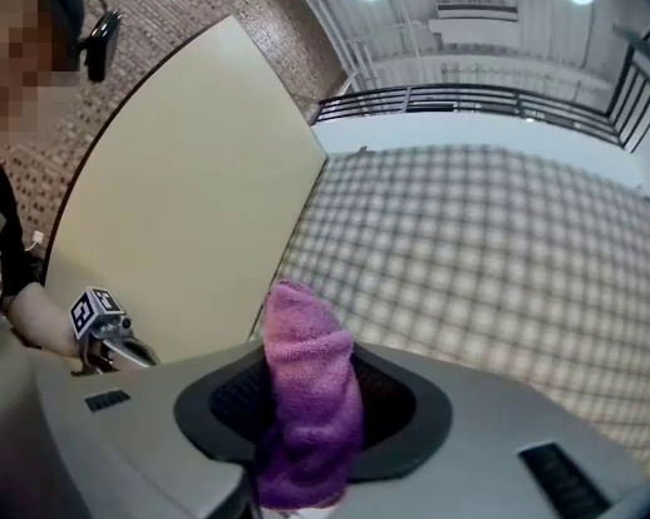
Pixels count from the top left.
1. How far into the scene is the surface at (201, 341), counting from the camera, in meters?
0.710 m.
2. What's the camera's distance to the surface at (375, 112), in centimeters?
Looks like 209.9 cm.
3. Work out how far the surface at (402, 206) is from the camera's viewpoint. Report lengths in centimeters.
Depth: 69.9 cm.
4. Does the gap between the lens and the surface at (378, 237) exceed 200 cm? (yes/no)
no
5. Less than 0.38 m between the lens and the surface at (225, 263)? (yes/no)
no
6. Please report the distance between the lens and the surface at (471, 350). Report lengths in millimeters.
The depth is 431 mm.
